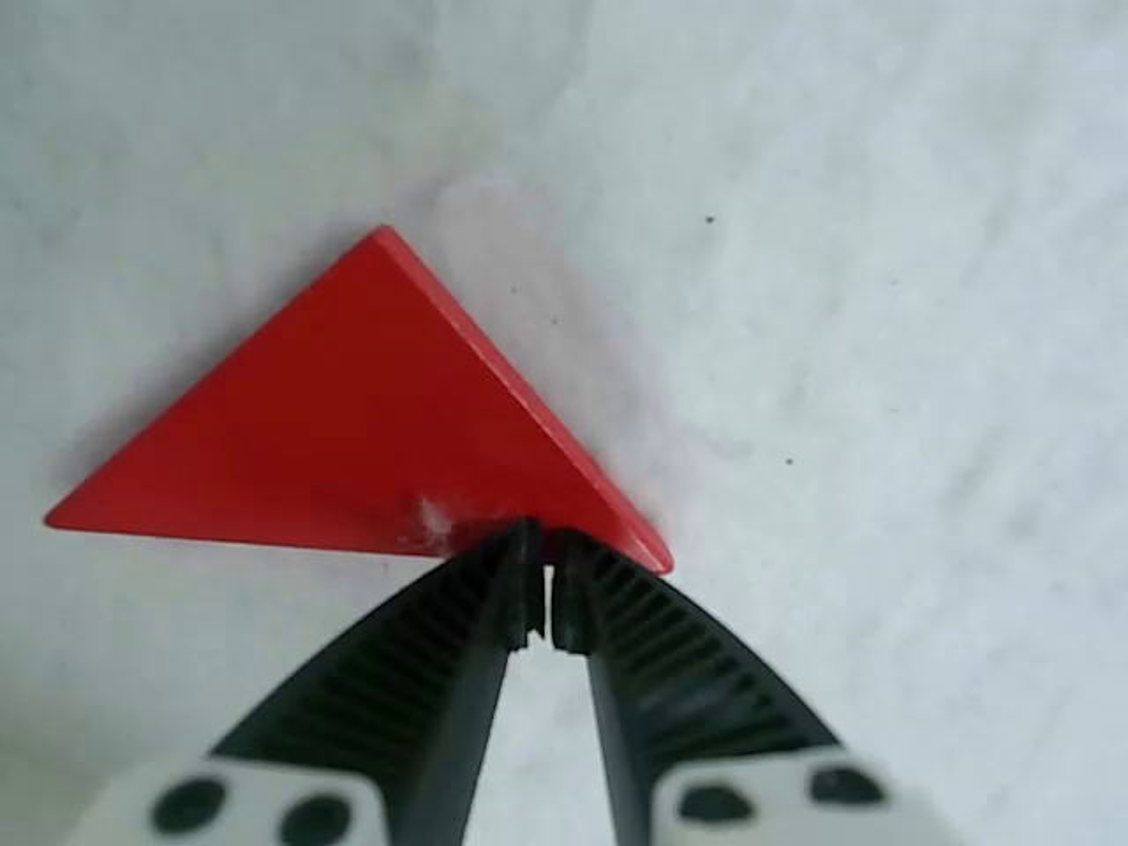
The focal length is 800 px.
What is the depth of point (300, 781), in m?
0.07
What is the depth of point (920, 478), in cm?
13.0
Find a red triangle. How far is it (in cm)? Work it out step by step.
Location: (335, 415)
Opposite edges: (358, 551), (381, 227)
Size in pixels = sqrt((381 - 358)^2 + (551 - 227)^2) = 325 px
Physical size ≈ 4.9 cm
Depth = focal length * physical size / size in pixels = 800 * 4.9 / 325 = 12.1 cm
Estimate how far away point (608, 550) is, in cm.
11.4
